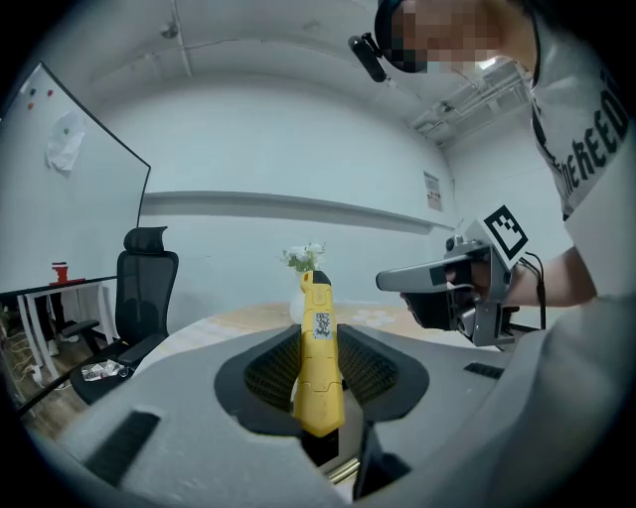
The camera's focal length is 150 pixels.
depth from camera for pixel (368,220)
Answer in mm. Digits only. 1529
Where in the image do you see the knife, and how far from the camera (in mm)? (319,356), 97 millimetres
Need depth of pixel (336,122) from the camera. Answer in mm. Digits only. 1280
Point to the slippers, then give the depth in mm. Can't see any slippers.
